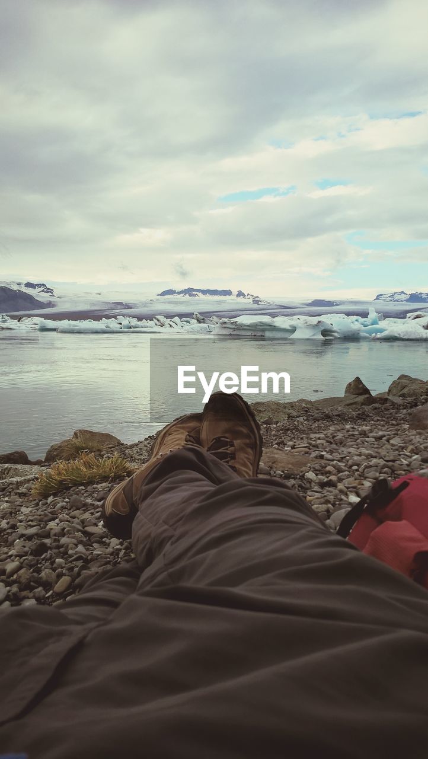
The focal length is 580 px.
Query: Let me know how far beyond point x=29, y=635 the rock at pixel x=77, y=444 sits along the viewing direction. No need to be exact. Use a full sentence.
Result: Seen from the camera, the rock at pixel x=77, y=444 lies further off than point x=29, y=635 by about 1.84 metres.
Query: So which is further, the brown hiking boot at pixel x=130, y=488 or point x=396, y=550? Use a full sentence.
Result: Between the brown hiking boot at pixel x=130, y=488 and point x=396, y=550, the greater distance from the camera belongs to the brown hiking boot at pixel x=130, y=488.
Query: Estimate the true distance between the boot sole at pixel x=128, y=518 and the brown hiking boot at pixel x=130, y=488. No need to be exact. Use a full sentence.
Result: The brown hiking boot at pixel x=130, y=488 lies at a distance from the boot sole at pixel x=128, y=518 of about 0.06 metres.
